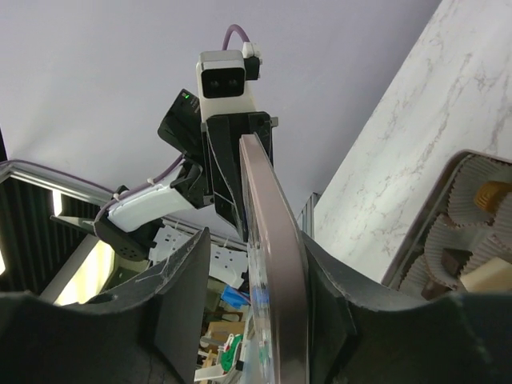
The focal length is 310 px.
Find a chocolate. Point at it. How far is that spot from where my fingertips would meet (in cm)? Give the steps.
Where the fingertips would meet: at (250, 236), depth ~ 14.9 cm
Chocolate: at (454, 259), depth ~ 27.6 cm
Ahead = object depth - fingertip depth = 27.6 - 14.9 = 12.7 cm
Right of the fingertips ~ 17.9 cm
Down from the fingertips ~ 3.9 cm
Total distance = sqrt(ahead**2 + right**2 + down**2) = sqrt(12.7**2 + 17.9**2 + 3.9**2) = 22.3 cm
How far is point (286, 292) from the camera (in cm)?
9.8
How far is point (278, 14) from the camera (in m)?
0.63
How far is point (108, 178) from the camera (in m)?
0.97
